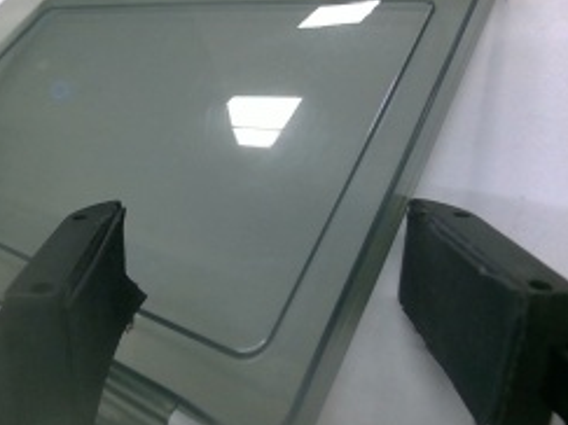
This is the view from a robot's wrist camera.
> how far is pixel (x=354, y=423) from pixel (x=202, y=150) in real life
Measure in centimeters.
8.4 cm.
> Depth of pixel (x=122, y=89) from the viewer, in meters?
0.179 m.
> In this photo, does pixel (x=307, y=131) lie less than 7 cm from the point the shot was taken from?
No.
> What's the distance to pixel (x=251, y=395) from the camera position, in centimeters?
9.7 cm.
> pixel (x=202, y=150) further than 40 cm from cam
No.
